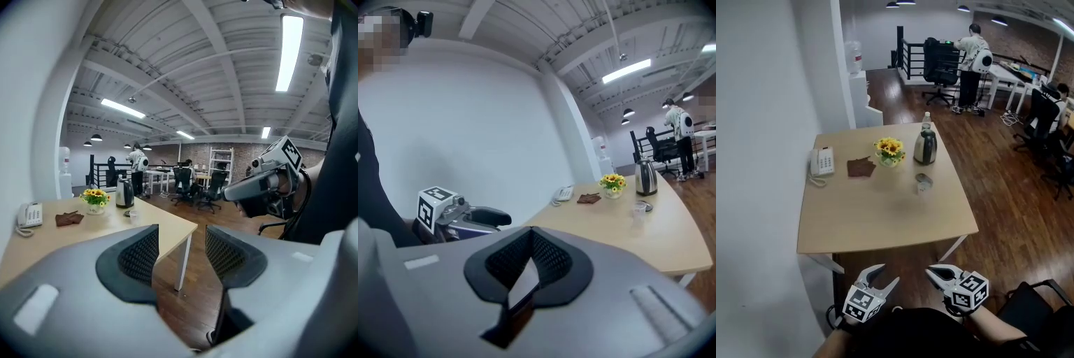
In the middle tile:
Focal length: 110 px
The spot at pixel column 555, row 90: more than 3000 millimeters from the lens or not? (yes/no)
no

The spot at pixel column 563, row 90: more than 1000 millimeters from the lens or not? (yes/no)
yes

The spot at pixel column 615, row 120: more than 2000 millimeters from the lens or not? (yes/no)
yes

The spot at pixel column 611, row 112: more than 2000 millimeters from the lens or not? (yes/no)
yes

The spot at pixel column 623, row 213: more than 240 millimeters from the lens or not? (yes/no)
yes

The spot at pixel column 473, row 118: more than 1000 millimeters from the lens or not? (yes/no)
no

